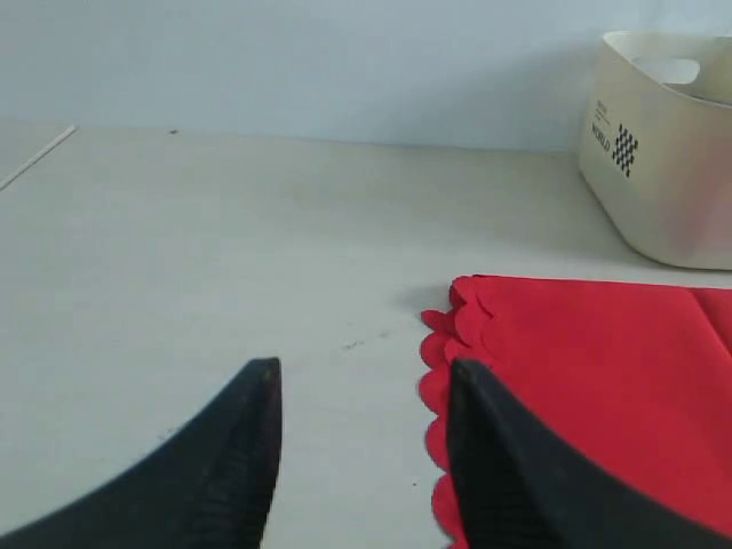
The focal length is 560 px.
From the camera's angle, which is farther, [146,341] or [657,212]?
[657,212]

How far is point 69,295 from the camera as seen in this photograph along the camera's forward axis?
425 millimetres

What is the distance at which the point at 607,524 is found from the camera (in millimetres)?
63

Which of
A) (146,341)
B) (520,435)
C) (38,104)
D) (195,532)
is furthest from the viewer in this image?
(38,104)

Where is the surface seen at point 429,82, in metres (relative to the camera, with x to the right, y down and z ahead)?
(0.075, -0.189, 0.642)

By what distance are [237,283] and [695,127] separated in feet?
1.193

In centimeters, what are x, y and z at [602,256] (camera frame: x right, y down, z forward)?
(20.9, 0.7, 49.7)

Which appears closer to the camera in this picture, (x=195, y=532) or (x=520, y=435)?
(x=195, y=532)

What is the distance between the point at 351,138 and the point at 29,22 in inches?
14.83

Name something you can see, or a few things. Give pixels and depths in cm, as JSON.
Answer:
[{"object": "bin", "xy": [663, 172], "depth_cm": 45.3}]

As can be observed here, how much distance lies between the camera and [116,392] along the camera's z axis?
0.350 metres

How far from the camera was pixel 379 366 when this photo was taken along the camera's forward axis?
37.6 centimetres

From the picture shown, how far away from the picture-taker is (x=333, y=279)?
454 mm

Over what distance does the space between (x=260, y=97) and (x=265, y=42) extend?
0.063 m

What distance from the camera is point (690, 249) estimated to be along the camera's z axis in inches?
18.42

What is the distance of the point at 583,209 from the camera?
565mm

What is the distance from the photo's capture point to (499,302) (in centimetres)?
41.8

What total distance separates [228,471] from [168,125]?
0.672 m
